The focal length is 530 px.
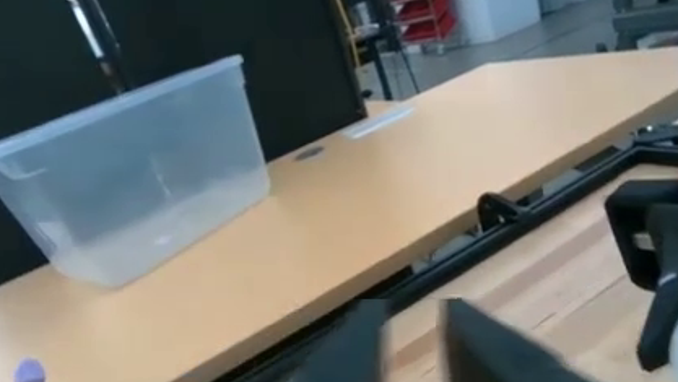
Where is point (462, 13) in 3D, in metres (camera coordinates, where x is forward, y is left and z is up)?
(6.096, -1.413, 2.006)

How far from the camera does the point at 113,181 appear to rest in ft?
2.922

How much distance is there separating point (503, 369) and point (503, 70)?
150.1 cm

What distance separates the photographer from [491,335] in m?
0.081

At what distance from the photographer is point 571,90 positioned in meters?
1.068

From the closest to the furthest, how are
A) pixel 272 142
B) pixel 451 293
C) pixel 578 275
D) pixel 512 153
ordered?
pixel 578 275, pixel 451 293, pixel 512 153, pixel 272 142

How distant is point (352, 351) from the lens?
75 mm

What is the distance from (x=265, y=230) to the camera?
0.884 meters

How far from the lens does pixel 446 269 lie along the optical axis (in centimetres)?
58.3

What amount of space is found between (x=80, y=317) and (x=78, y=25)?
0.714 m

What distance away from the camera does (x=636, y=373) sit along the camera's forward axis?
37.1cm

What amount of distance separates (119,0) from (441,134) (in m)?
0.776

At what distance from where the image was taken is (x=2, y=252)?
3.988ft

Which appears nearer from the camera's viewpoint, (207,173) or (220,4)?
(207,173)

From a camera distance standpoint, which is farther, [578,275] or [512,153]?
[512,153]

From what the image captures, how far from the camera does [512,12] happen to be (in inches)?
232.69

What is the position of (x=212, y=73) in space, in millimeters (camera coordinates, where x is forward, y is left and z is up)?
(1006, 233, 215)

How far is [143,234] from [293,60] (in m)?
0.637

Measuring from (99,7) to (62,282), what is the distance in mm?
613

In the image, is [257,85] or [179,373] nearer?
[179,373]

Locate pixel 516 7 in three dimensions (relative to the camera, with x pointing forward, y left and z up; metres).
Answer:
(5.900, -1.967, 2.025)

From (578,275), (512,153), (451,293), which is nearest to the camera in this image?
(578,275)

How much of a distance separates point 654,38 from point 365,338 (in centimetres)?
307.4
